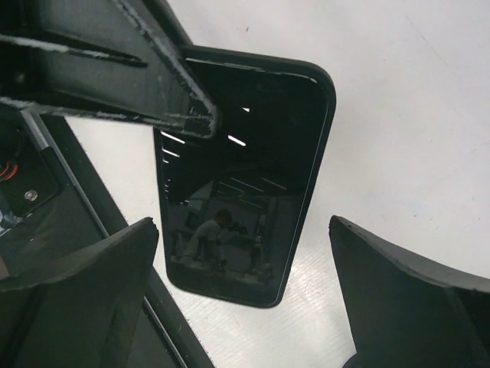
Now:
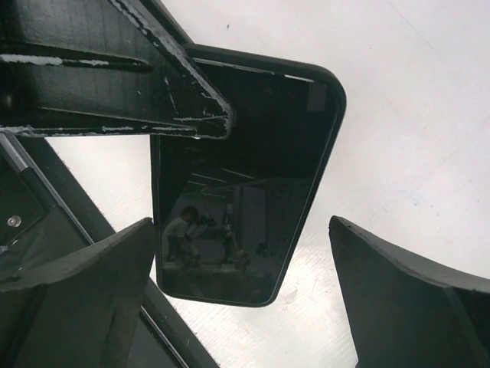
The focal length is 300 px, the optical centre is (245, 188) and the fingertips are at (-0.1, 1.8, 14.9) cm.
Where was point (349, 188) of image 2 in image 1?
[352, 195]
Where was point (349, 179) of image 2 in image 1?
[352, 186]
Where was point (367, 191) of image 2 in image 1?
[369, 199]
